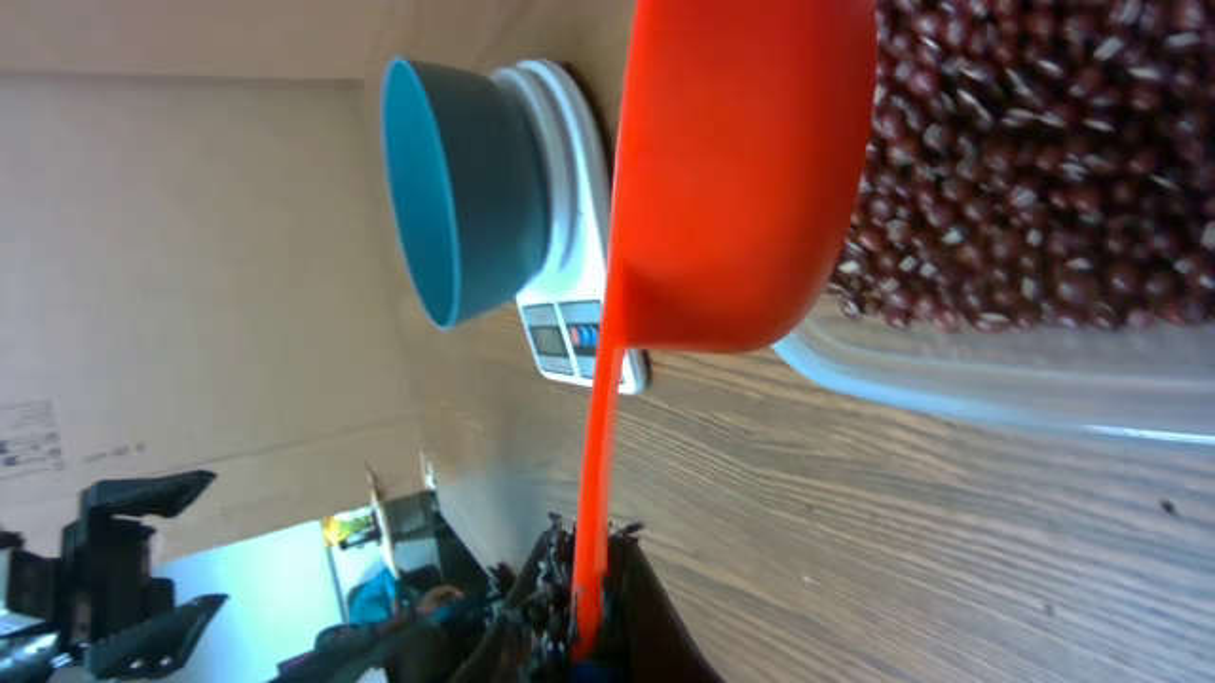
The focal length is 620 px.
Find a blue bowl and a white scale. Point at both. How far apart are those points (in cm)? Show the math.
Blue bowl: at (462, 158), depth ~ 31.8 cm
White scale: at (559, 300), depth ~ 42.6 cm
Offset in the image plane ~ 7.9 cm
Depth offset = 42.6 - 31.8 = 10.8 cm
Straight-line distance = sqrt(offset in the image plane**2 + depth offset**2) = sqrt(7.9**2 + 10.8**2) = 13.4 cm
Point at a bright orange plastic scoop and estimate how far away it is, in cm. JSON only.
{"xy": [748, 78], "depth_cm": 8.5}
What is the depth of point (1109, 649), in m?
0.180
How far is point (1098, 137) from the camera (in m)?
0.130
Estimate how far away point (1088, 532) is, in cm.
17.9
